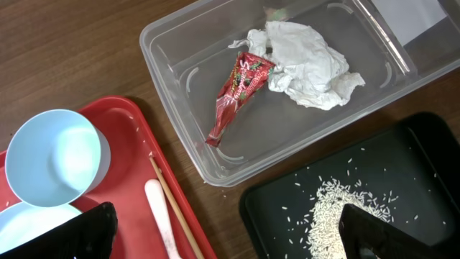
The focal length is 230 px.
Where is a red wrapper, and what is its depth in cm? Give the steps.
Position in the image: (253, 68)
Opposite edges: (212, 145), (258, 57)
Size in pixels = √((258 − 212)² + (145 − 57)²) = 99 px
Real size ≈ 13.3 cm
Distance from the camera = focal length × real size / size in pixels = 230 × 13.3 / 99 = 30.9 cm
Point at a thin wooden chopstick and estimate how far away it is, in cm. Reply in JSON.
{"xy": [180, 215], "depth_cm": 30.0}
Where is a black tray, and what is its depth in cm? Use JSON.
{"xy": [412, 152], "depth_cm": 30.8}
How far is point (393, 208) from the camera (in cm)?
29.6
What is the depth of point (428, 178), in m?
0.302
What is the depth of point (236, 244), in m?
0.299
